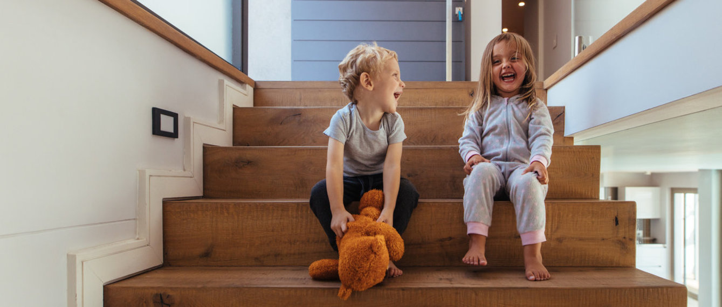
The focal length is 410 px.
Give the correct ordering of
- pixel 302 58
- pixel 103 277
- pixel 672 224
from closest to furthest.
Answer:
pixel 103 277, pixel 302 58, pixel 672 224

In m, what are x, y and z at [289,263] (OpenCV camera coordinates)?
(-0.19, 0.30, 1.13)

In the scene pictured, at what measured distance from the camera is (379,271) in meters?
0.88

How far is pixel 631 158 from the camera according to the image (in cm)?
284

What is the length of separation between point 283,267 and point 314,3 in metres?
2.65

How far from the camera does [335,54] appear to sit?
3285mm

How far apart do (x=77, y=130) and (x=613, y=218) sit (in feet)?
4.37

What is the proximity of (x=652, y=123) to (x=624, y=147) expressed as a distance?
2.77 feet

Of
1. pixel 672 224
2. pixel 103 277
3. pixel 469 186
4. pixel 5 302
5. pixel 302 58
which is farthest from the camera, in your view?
pixel 672 224

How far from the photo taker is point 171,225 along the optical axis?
1.15m

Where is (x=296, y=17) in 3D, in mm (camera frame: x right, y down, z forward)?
(-514, -1082, 3295)

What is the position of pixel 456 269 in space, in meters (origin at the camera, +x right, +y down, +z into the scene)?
(0.25, 0.30, 1.09)

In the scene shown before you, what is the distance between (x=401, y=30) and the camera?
327 cm

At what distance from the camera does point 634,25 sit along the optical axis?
47.7 inches

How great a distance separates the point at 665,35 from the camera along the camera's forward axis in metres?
1.07

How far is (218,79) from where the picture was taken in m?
1.57

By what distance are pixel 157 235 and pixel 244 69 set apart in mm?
1128

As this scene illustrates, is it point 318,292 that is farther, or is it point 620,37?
point 620,37

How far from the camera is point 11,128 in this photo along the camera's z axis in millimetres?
744

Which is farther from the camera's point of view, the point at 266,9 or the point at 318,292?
the point at 266,9

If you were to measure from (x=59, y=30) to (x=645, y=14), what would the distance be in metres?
1.44

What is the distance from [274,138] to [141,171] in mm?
625
